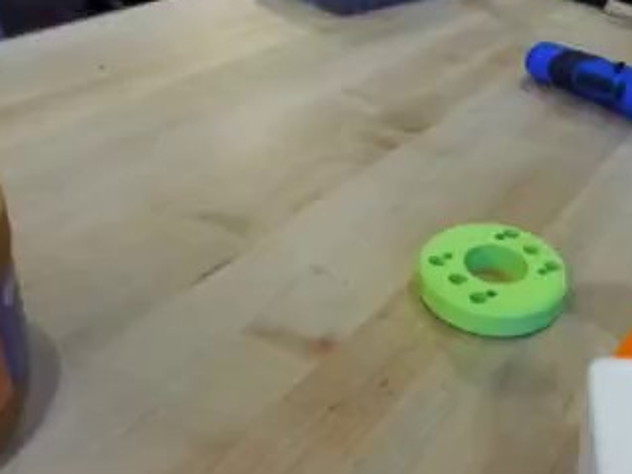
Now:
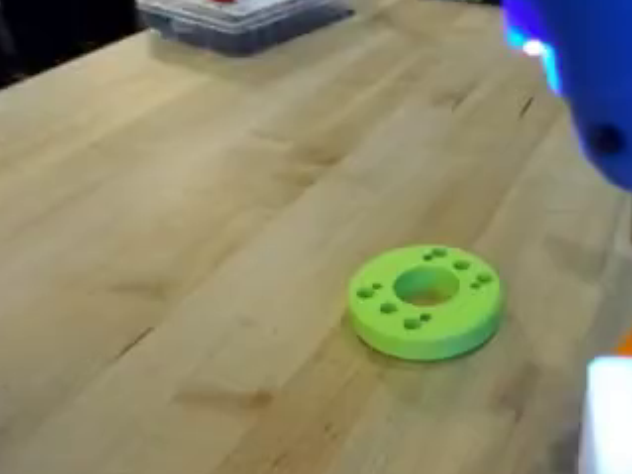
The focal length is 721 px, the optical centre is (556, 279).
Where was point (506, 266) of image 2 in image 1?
[573, 258]
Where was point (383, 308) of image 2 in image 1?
[451, 278]
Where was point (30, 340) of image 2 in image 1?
[117, 252]
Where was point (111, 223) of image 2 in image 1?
[204, 154]
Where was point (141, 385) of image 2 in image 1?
[215, 312]
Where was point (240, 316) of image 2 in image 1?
[314, 263]
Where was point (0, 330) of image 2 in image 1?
[92, 238]
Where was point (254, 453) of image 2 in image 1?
[313, 395]
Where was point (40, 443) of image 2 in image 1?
[116, 350]
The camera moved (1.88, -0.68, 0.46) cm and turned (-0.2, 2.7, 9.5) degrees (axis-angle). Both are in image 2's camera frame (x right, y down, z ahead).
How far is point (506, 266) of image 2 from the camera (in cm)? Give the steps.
In image 1: (573, 258)
Lens distortion: small
Without the rotation = (573, 258) rotated by (0.2, -2.7, -9.5) degrees = (535, 256)
Parallax in x = 535 − 506 = 29 px
Pixels from centre = 535 − 556 = -21 px
Depth = (focal length × move right − pixels from centre × move ahead) ÷ parallax = (721 × 1.88 − (-21) × 0.46) ÷ 29 = (1355.48 − (-9.66)) ÷ 29 = 1365.14 ÷ 29 = 47.1 cm
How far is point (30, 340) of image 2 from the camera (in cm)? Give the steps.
In image 1: (117, 252)
Lens distortion: small
Without the rotation = (117, 252) rotated by (0.2, -2.7, -9.5) degrees = (71, 327)
Parallax in x = 71 − 30 = 41 px
Pixels from centre = 71 − 556 = -485 px
Depth = (focal length × move right − pixels from centre × move ahead) ÷ parallax = (721 × 1.88 − (-485) × 0.46) ÷ 41 = (1355.48 − (-223.1)) ÷ 41 = 1578.58 ÷ 41 = 38.5 cm
